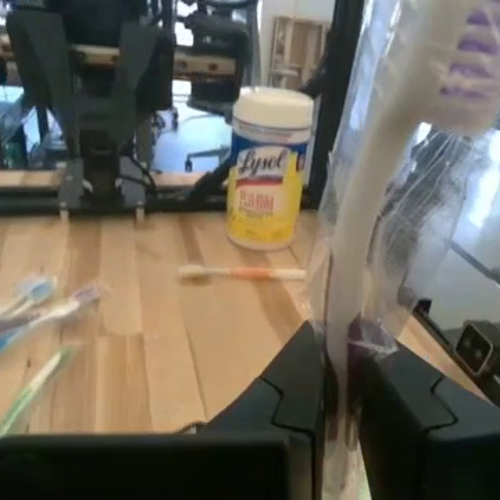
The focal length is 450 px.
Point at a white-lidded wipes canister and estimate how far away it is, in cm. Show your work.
Location: (272, 110)
Opposite edges: (259, 249), (275, 89)
Apparent span = √((275 - 259)² + (249 - 89)²) = 161 px
Actual span ≈ 21.9 cm
Distance = focal length · actual span / apparent span = 450 · 21.9 / 161 = 61.2 cm
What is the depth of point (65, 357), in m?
0.42
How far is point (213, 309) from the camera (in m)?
0.52
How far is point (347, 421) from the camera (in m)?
0.08
